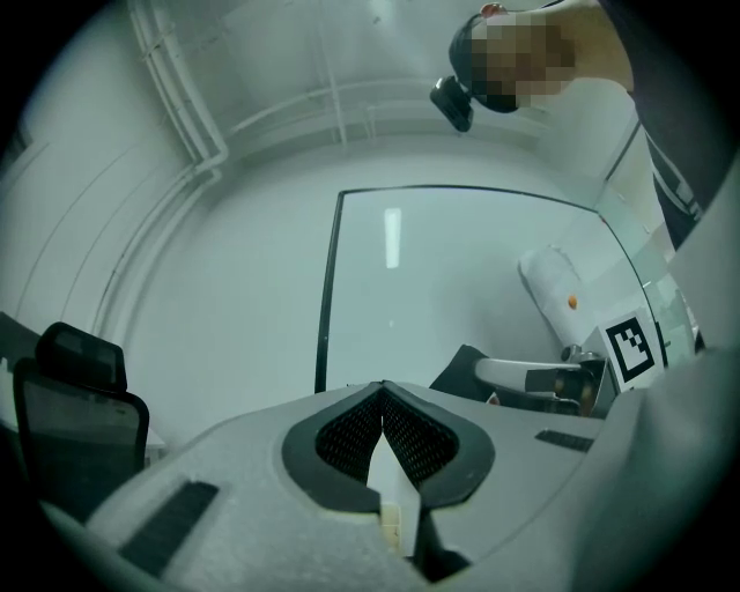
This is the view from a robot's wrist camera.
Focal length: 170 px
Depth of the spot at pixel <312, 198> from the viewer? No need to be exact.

106 centimetres

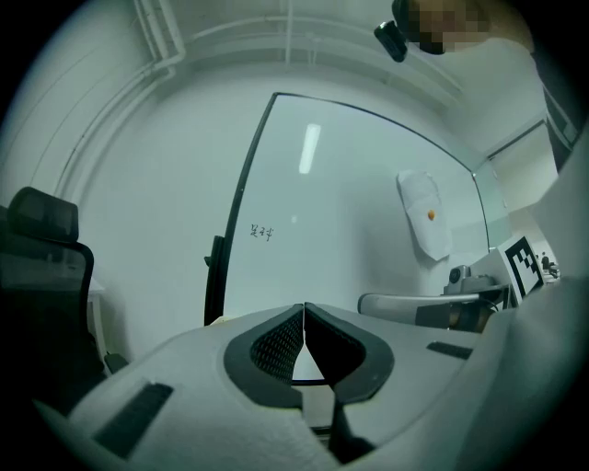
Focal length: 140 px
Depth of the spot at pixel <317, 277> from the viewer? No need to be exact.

28 centimetres

